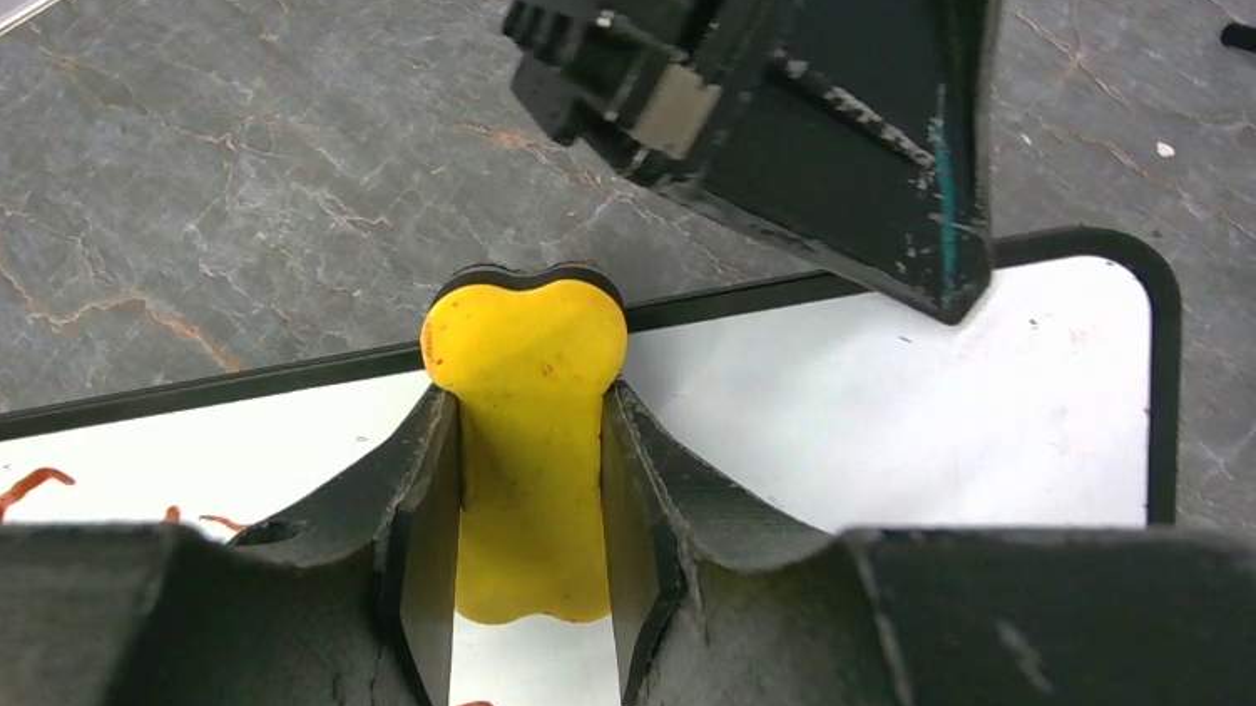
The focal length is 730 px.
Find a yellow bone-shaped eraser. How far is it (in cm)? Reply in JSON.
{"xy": [524, 335], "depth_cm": 13.1}
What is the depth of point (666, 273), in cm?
31.8
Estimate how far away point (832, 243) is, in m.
0.12
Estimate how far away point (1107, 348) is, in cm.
15.9
